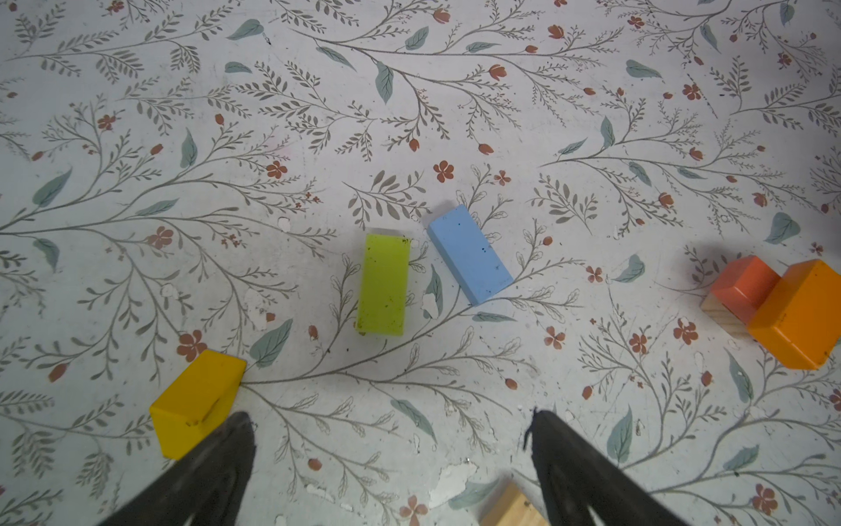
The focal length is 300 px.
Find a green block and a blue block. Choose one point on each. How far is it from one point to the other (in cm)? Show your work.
Green block: at (381, 313), depth ~ 18.5 cm
Blue block: at (474, 264), depth ~ 19.6 cm
Gap in the image plane ~ 6.8 cm
Depth gap = 19.6 - 18.5 = 1.1 cm
Straight-line distance = sqrt(gap in the image plane**2 + depth gap**2) = sqrt(6.8**2 + 1.1**2) = 6.9 cm
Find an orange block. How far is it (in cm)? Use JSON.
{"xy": [746, 282], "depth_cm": 18.2}
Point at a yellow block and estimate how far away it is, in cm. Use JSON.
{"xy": [191, 408], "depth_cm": 15.7}
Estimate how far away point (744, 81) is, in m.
0.264
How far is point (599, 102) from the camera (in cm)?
25.2
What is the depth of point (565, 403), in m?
0.189
